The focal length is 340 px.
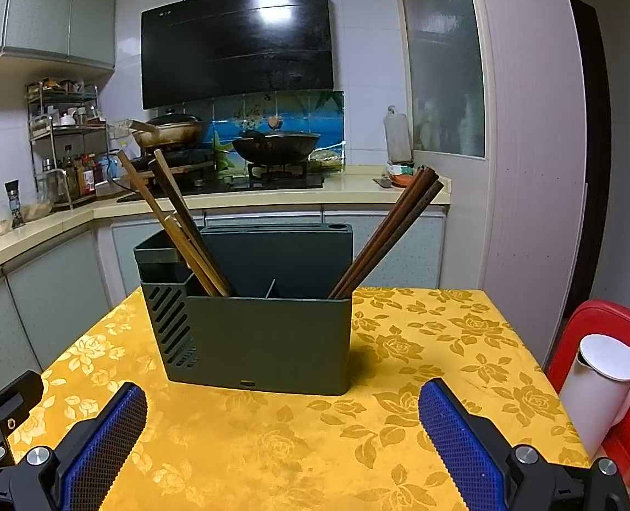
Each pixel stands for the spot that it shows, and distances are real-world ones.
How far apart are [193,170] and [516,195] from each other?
104.4 centimetres

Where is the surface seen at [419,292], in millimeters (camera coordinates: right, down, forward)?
(181, 61, 562)

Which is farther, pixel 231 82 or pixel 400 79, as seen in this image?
pixel 400 79

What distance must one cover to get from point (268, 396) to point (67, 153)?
1429 mm

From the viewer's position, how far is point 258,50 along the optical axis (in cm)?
120.9

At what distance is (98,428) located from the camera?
72 mm

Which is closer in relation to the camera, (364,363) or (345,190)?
(364,363)

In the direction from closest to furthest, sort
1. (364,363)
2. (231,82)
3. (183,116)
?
(364,363)
(183,116)
(231,82)

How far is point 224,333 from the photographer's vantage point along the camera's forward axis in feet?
1.03

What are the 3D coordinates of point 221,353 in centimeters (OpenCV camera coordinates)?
(-9.4, 9.8, 32.3)

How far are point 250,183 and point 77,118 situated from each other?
903mm

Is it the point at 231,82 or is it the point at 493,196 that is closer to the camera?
the point at 493,196

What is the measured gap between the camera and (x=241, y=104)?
4.600ft

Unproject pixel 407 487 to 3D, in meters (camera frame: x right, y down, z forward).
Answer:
(0.079, 0.181, 0.216)

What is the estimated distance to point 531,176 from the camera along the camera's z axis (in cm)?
67.3

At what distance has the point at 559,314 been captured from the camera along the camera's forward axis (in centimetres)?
78.3

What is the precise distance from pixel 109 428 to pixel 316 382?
27.0 cm

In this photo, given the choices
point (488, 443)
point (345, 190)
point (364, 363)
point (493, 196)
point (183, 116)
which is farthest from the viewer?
point (183, 116)

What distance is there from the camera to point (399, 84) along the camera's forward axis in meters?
1.36

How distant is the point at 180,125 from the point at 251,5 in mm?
641

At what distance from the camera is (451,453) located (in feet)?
0.27

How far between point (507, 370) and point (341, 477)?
0.25m

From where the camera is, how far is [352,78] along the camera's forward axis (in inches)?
53.49
